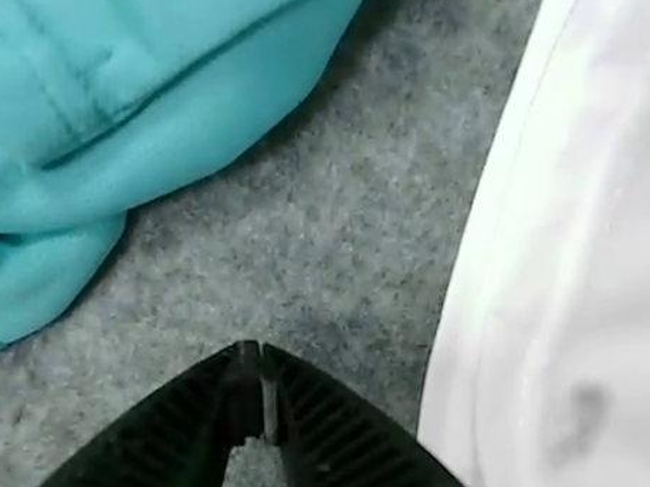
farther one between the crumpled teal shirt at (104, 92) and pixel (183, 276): Pixel (183, 276).
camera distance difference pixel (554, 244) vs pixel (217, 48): 2.3 cm.
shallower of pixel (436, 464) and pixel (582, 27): Pixel (436, 464).
